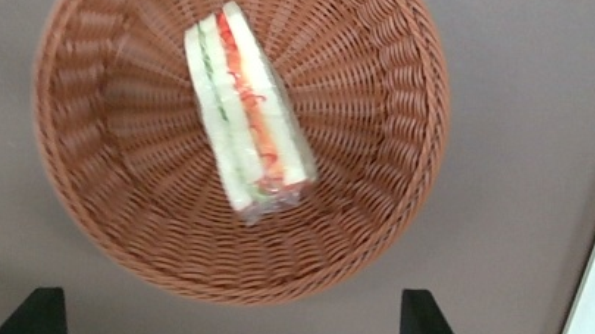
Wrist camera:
- Is the direct distance between the basket near (x=372, y=27) and the gripper's fingertips at most 200 millimeters?
- no
- in this photo, which way does the basket near (x=372, y=27) have to slide to end up at the sandwich: right or left?
- left
- vertically in the picture, does the sandwich go down or up to reach the basket near (x=372, y=27)?
- up
